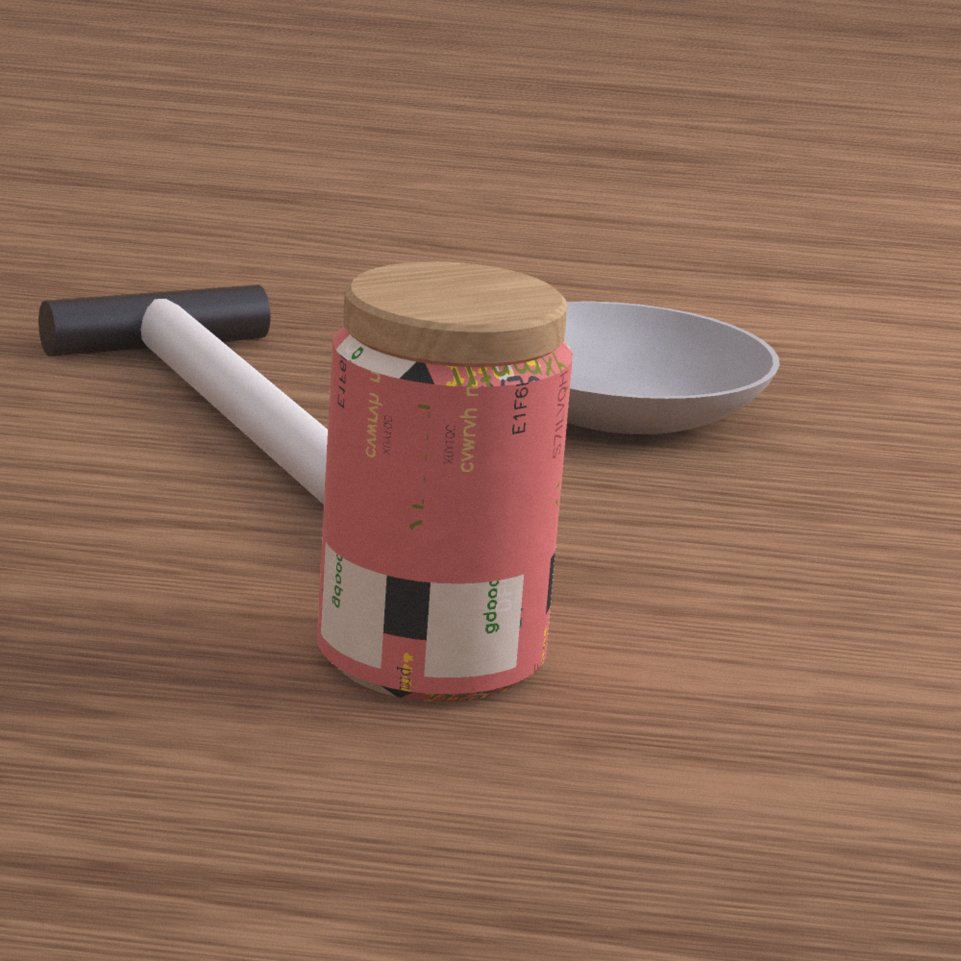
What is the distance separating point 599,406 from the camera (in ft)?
3.624

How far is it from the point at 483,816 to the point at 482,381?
0.471 ft

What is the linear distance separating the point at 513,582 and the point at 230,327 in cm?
39.8

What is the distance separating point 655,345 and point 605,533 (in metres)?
0.214

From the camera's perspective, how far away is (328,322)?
1.272 meters

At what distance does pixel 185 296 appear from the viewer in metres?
1.210

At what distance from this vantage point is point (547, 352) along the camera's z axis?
33.10 inches

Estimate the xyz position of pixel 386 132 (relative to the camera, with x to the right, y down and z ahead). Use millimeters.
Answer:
(-63, -235, 1674)

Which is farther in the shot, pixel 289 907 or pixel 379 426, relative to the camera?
pixel 379 426

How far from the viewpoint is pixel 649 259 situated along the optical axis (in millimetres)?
1425

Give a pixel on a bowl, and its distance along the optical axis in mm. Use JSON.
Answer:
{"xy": [659, 367], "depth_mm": 1214}

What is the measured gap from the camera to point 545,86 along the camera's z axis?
6.066 feet

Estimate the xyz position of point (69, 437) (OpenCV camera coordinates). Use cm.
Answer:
(-18.1, -1.9, 109.0)

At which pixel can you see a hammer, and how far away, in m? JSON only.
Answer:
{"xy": [199, 359], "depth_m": 1.137}

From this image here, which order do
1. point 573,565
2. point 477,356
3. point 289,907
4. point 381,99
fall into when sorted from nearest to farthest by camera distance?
point 289,907 < point 477,356 < point 573,565 < point 381,99

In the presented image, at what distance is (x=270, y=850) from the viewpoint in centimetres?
76.8

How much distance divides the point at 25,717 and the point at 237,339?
420 mm

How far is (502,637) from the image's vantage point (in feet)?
2.838
